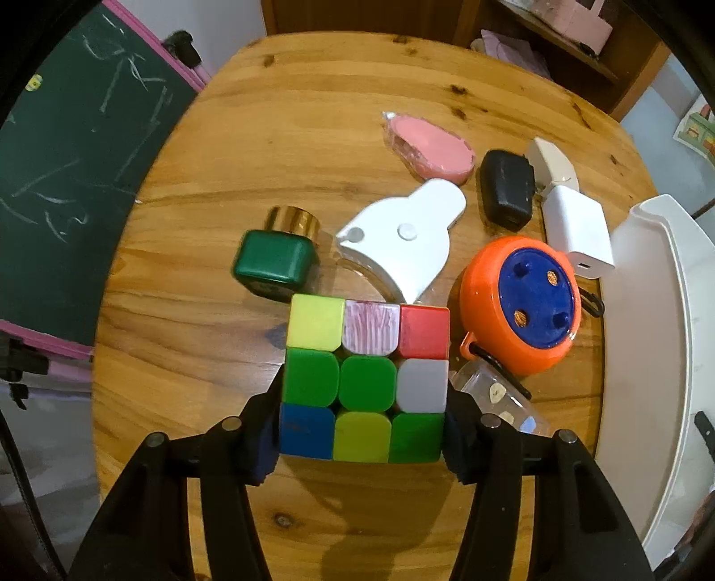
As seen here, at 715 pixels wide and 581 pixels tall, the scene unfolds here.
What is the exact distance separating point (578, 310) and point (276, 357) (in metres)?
0.17

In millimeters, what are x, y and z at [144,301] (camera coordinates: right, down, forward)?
(-150, 2, 149)

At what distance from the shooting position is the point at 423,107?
0.20 metres

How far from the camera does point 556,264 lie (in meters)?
0.12

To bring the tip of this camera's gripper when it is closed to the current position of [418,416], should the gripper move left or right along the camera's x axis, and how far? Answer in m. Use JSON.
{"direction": "right", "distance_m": 0.020}

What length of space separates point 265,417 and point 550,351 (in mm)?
130

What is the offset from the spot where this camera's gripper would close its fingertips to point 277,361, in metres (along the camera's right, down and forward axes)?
(-0.044, -0.001, 0.013)

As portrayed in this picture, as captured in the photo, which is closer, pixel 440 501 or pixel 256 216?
pixel 440 501

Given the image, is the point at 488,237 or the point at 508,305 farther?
the point at 488,237

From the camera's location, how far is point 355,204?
0.550 ft

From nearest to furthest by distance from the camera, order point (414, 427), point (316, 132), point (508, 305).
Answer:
point (414, 427)
point (508, 305)
point (316, 132)

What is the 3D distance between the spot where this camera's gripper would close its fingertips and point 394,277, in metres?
0.05

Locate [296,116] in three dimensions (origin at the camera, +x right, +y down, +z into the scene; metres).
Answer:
(-0.053, -0.154, 0.191)

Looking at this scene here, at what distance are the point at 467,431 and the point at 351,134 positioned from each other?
0.674 feet

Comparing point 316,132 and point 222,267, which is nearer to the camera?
point 222,267

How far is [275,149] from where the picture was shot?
0.18 meters

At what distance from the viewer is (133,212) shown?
0.550 ft

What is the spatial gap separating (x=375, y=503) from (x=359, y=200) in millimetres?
184

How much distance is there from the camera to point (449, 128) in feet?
0.62

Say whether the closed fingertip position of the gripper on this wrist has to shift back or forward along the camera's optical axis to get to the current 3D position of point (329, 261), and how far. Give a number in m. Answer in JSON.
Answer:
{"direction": "forward", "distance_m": 0.027}

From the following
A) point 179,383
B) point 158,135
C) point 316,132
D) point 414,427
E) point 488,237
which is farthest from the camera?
point 158,135

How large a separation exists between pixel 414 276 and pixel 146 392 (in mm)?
184

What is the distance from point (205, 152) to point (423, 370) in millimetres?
231

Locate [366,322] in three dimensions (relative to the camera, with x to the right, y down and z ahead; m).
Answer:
(0.003, 0.008, 0.087)

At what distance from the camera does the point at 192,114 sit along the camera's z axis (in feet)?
0.65

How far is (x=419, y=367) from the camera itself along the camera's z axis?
84 millimetres

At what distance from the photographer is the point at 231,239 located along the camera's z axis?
16.1cm
